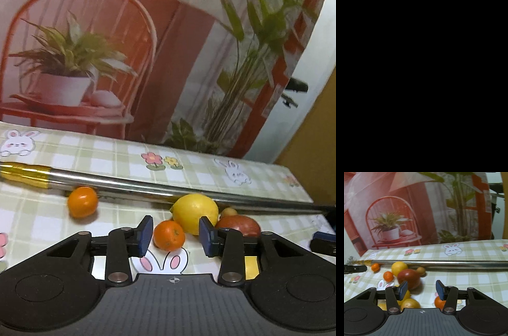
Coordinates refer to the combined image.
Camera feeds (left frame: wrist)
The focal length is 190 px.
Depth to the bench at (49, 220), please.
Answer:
Roughly 19.3 centimetres.
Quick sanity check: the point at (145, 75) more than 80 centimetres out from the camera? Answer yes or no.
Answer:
No.
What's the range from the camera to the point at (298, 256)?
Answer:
Roughly 6.2 centimetres.
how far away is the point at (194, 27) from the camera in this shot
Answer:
Roughly 39.2 centimetres.
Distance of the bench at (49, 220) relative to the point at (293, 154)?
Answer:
Roughly 71.0 centimetres.
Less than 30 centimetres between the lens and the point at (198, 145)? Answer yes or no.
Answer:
No.
